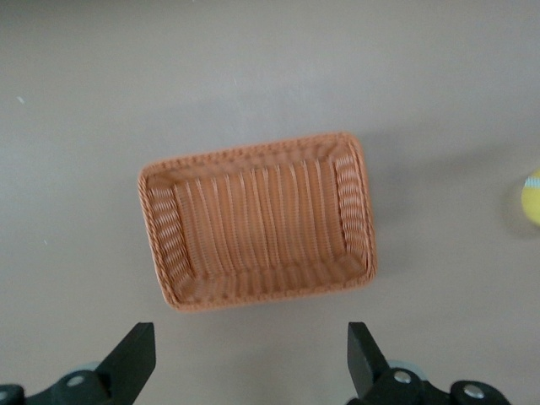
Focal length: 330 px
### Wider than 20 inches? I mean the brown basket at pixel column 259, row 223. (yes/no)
no

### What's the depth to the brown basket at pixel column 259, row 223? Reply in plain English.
The camera is separated from the brown basket at pixel column 259, row 223 by 22.0 inches.

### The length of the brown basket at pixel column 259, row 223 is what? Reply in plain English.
A ruler laid along the brown basket at pixel column 259, row 223 would read about 13.4 inches.

